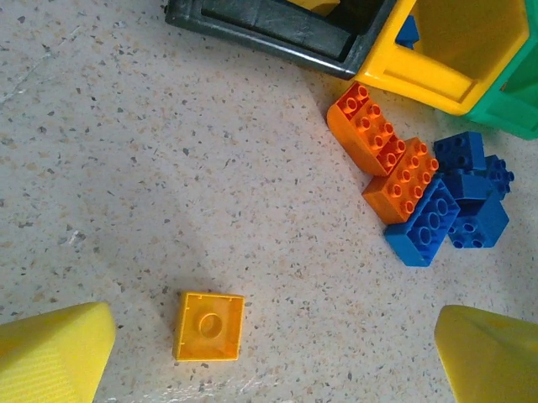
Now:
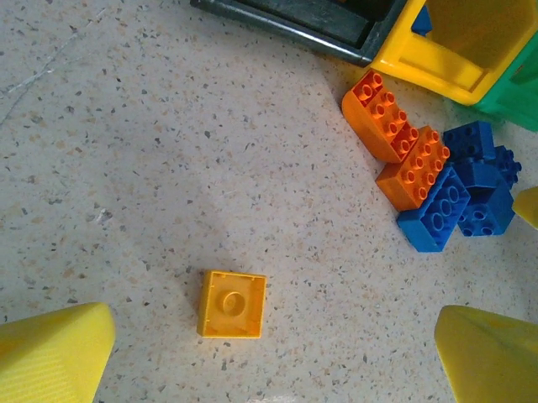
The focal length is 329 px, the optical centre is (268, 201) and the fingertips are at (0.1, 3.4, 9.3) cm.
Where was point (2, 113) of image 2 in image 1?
out of view
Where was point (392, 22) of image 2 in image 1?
[375, 34]
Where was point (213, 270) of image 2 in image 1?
[189, 292]
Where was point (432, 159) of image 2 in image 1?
[420, 172]
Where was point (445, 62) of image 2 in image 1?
[433, 73]
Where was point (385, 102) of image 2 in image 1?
[371, 114]
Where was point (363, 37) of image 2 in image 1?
[346, 50]
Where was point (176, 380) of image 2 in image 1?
out of view
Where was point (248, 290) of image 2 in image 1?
[226, 311]
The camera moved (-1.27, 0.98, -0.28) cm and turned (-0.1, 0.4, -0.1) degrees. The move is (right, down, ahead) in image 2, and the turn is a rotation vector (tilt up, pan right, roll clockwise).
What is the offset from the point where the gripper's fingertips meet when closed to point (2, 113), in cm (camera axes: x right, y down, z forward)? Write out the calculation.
Match in image 1: out of view, so can't triangulate
Depth by eye ≈ 13.9 cm
Right of the camera ≈ -11.5 cm
Down from the camera ≈ -3.8 cm
From the fingertips = (right, down, depth) - fingertips = (-11.5, -3.8, 13.9) - (0.1, 3.4, 9.3) = (-11.6, -7.2, 4.6) cm
Between the fingers? no
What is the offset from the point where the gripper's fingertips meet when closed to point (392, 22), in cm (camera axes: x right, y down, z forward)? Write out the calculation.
Match in image 1: (375, 34)
Lens distortion: small
Corrected for the turn = (375, 34) rotated by (0.1, -0.4, 0.1) degrees = (373, 34)
Parallax in x = 373 - 392 = -19 px
Pixels from centre = 373 - 268 = 105 px
Depth = (focal length × move right - pixels from centre × move ahead) / parallax = (329 × (-1.27) - 105 × (-0.28)) / (-19) = (-417.83 - (-29.4)) / (-19) = -388.43 / (-19) = 20.4 cm
Right of the camera ≈ 7.8 cm
Down from the camera ≈ -11.2 cm
From the fingertips = (right, down, depth) - fingertips = (7.8, -11.2, 20.4) - (0.1, 3.4, 9.3) = (7.7, -14.6, 11.1) cm
Between the fingers? no
